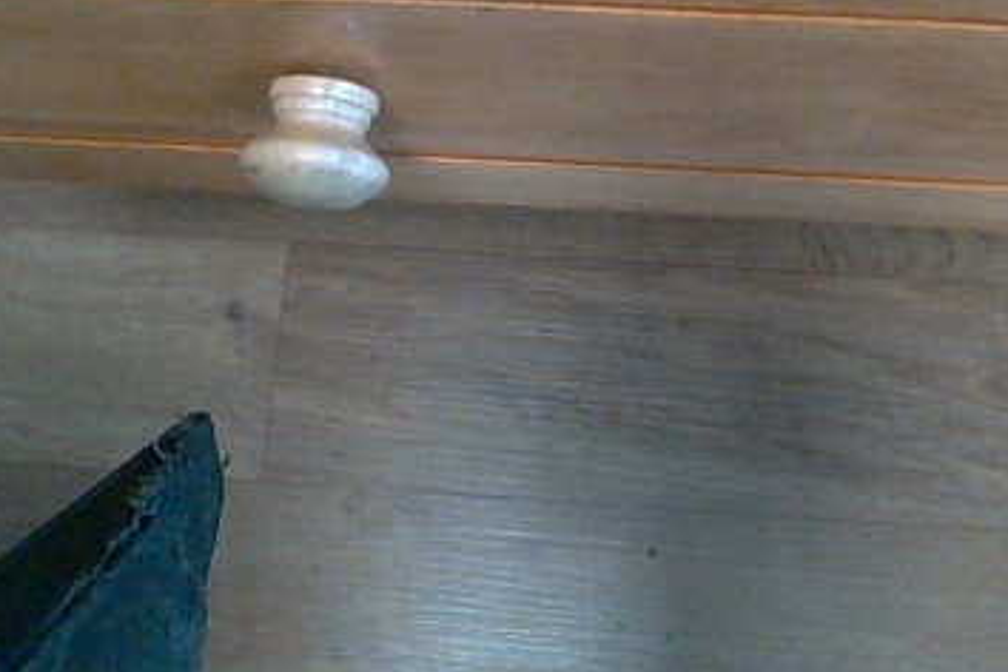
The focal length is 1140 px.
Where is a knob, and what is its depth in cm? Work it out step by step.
Position in the image: (317, 138)
Edge pixels: (314, 75), (314, 209)
Size in the image = 209 - 75 = 134 px
Physical size: about 2.2 cm
Distance from the camera = focal length * physical size / size in the image = 1140 * 2.2 / 134 = 18.7 cm
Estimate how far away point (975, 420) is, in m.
0.503
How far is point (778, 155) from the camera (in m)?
0.214
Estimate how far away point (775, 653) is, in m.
0.475
